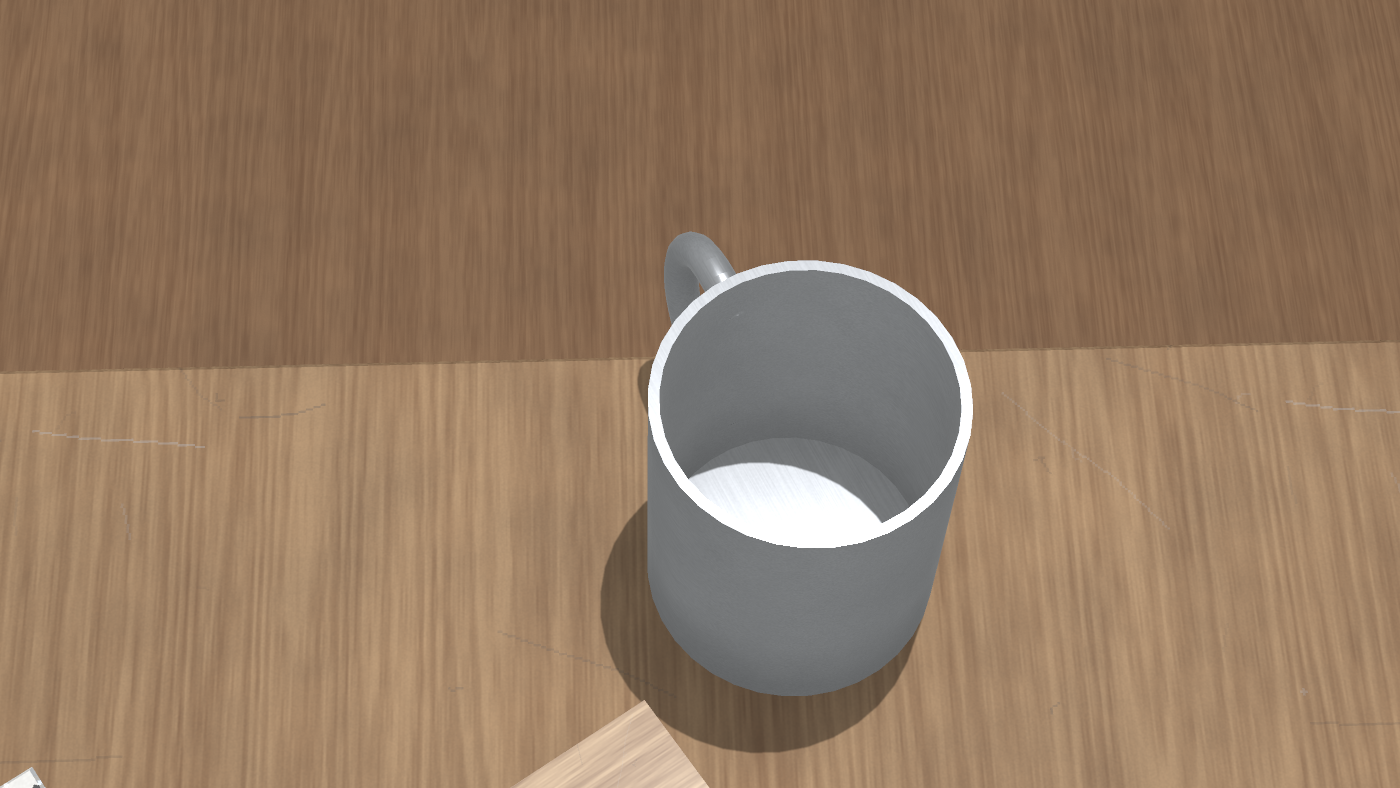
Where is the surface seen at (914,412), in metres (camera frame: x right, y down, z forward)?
(0.060, 0.005, 0.706)

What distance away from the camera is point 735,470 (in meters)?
0.753

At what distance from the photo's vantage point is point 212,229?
1724mm

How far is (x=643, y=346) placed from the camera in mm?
1688

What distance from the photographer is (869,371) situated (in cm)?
71.0

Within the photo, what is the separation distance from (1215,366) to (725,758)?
19.8 centimetres

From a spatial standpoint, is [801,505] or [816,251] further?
[816,251]

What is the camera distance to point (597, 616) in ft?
2.409

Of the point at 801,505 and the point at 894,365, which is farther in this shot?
the point at 801,505

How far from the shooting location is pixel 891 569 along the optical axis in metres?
0.660

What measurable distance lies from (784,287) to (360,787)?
185 millimetres

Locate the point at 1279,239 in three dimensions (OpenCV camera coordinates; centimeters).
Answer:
(39.9, -10.6, 173.7)

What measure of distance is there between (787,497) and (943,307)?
3.187 feet

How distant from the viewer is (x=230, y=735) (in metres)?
0.715

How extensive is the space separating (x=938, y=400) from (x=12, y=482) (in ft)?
0.914

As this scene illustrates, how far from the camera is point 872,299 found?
0.677 metres

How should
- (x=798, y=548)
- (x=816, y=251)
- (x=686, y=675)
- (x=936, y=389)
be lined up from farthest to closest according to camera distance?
1. (x=816, y=251)
2. (x=686, y=675)
3. (x=936, y=389)
4. (x=798, y=548)
